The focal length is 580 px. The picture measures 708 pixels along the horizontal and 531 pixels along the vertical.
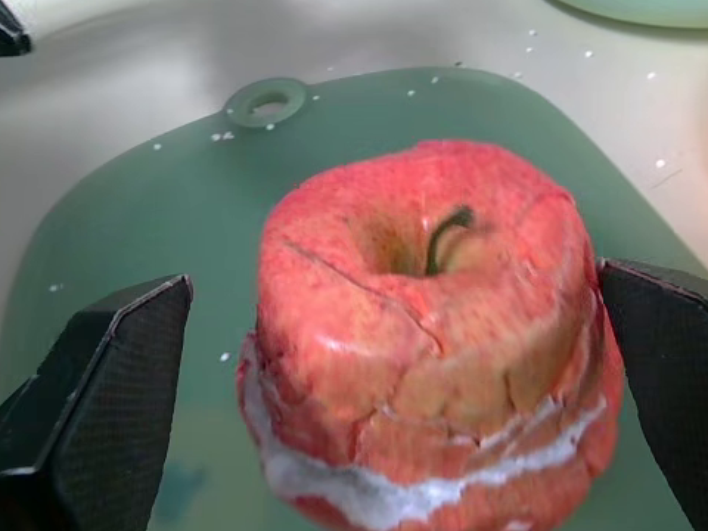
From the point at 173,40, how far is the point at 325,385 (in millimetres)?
280

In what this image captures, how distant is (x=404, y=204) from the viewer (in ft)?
0.337

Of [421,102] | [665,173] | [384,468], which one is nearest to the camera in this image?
[384,468]

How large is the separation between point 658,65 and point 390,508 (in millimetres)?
215

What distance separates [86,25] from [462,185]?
1.052 ft

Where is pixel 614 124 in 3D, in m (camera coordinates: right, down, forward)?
(0.094, -0.051, 0.212)

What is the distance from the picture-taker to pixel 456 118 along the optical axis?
225 millimetres

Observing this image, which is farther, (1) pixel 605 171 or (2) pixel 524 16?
(2) pixel 524 16

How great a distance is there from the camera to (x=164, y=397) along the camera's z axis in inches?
3.32

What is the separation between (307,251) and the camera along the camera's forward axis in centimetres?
9.3

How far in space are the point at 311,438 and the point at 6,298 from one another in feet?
0.554

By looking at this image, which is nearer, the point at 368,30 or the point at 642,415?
the point at 642,415

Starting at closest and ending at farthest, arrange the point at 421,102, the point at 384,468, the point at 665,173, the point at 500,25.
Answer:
the point at 384,468
the point at 665,173
the point at 421,102
the point at 500,25

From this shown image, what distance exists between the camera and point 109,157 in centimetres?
24.8

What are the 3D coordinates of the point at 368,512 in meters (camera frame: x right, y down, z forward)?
(0.002, 0.039, 0.091)

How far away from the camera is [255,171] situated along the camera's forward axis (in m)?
0.223

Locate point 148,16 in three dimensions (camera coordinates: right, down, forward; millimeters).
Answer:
(-120, -145, 330)

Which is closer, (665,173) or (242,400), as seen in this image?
(242,400)

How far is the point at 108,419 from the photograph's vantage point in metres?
0.066

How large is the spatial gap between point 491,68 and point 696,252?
116 millimetres

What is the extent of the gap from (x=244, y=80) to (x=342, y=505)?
0.221m

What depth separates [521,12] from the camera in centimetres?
27.0

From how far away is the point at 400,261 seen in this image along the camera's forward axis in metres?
0.100
